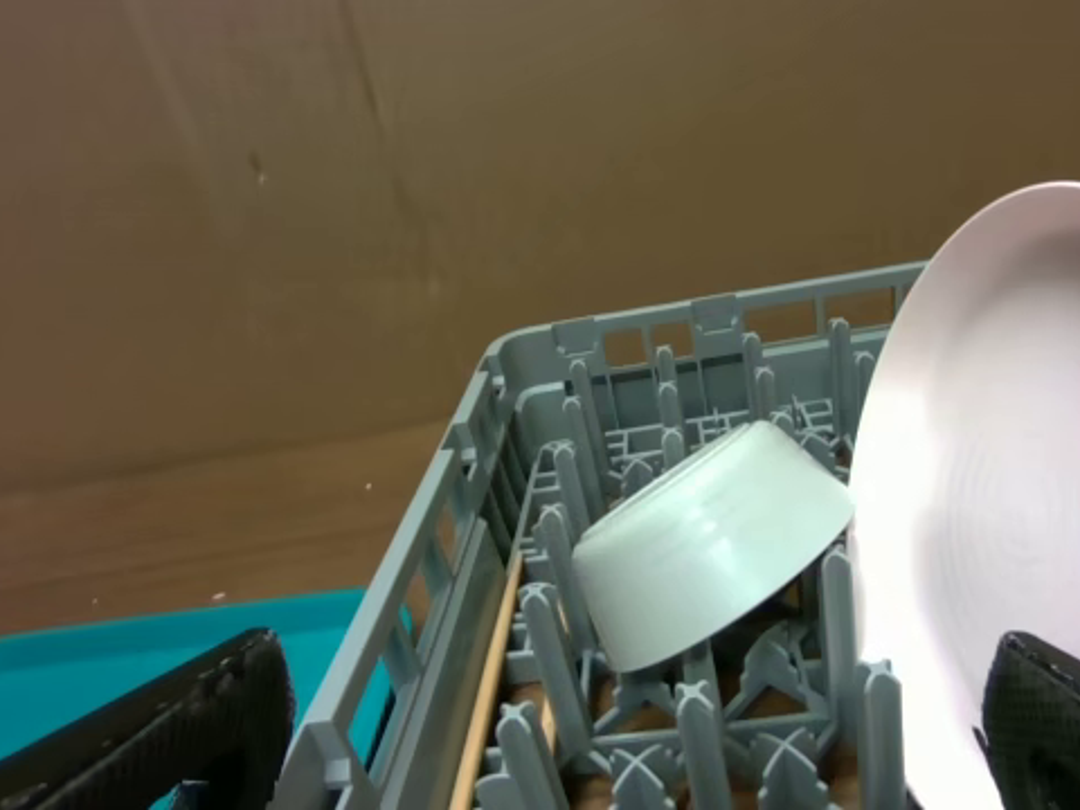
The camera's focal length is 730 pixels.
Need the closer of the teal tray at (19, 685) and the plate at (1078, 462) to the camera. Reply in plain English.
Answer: Comparing how far the teal tray at (19, 685) and the plate at (1078, 462) are from the camera, the nearer is the plate.
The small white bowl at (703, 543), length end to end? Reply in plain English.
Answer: The actual length of the small white bowl at (703, 543) is close to 9.7cm.
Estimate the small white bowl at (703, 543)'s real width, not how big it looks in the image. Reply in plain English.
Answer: The small white bowl at (703, 543) is approximately 5.3cm in width.
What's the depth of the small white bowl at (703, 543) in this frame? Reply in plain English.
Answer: Judging by eye, the small white bowl at (703, 543) is 23.8cm from the camera.
